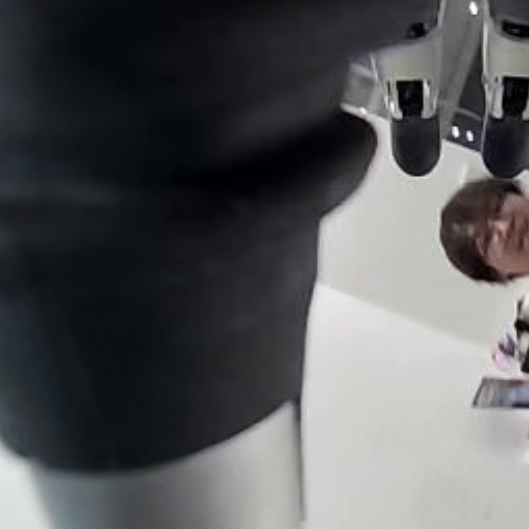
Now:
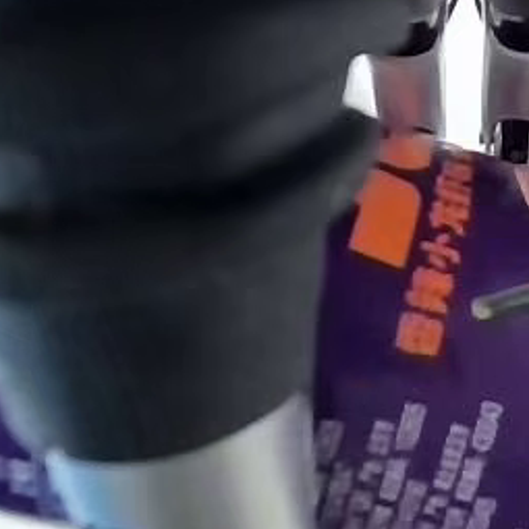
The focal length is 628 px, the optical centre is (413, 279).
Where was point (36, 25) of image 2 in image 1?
on the gripper
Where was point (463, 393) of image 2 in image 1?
out of view
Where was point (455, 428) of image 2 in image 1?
out of view
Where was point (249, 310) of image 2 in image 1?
on the gripper
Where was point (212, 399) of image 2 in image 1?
on the gripper
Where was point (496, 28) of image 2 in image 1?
on the gripper
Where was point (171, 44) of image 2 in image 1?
on the gripper
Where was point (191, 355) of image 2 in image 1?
on the gripper
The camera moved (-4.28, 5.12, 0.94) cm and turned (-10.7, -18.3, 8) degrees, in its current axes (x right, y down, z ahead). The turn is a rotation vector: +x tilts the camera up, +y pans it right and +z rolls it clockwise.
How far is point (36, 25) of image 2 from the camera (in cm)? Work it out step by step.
In image 1: it moves with the camera, so can't triangulate
Depth by eye ≈ 4.2 cm
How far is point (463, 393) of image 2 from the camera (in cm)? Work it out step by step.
In image 1: out of view, so can't triangulate
Depth by eye ≈ 8.7 cm
